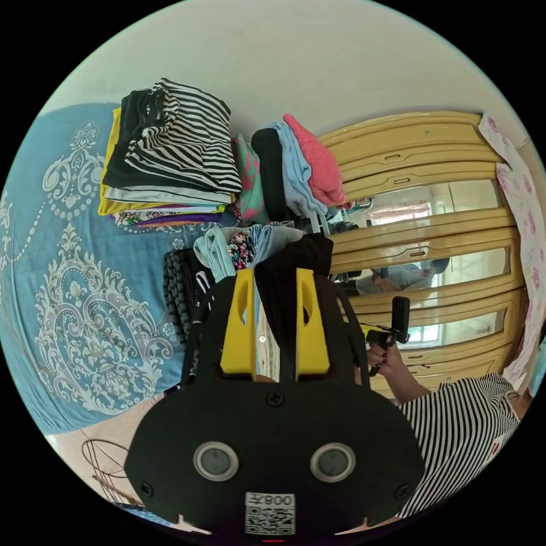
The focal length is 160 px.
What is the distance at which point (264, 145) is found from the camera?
58.1 cm

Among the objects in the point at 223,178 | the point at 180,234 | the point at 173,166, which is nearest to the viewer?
the point at 173,166

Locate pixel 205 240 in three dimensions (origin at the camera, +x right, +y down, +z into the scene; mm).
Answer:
(-160, -77, 361)

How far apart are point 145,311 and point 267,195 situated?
64.4cm

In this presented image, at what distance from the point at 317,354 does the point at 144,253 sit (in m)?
0.625

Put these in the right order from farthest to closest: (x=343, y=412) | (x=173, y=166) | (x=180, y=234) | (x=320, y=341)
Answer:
(x=180, y=234) > (x=173, y=166) > (x=320, y=341) > (x=343, y=412)

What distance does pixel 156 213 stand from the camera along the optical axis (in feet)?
1.379

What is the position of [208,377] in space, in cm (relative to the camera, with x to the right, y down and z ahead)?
(-2.7, 4.3, 5.6)

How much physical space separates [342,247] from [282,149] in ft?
2.417

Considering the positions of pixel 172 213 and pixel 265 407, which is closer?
pixel 265 407

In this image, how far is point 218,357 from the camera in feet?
0.211

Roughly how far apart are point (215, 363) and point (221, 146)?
0.600 m

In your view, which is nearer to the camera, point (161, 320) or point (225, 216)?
point (161, 320)

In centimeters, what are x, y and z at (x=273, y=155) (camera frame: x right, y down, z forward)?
(0.0, -49.3, 58.0)

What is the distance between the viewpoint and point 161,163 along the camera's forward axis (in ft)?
0.938

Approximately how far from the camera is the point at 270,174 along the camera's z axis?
0.602 meters

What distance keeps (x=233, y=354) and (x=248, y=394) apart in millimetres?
22

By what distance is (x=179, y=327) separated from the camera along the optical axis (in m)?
0.502

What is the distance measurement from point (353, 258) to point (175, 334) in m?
1.100

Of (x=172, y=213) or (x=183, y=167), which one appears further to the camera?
(x=172, y=213)

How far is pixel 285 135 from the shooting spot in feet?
1.770

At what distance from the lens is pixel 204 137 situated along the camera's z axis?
1.287 feet

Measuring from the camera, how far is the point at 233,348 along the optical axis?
6.9cm
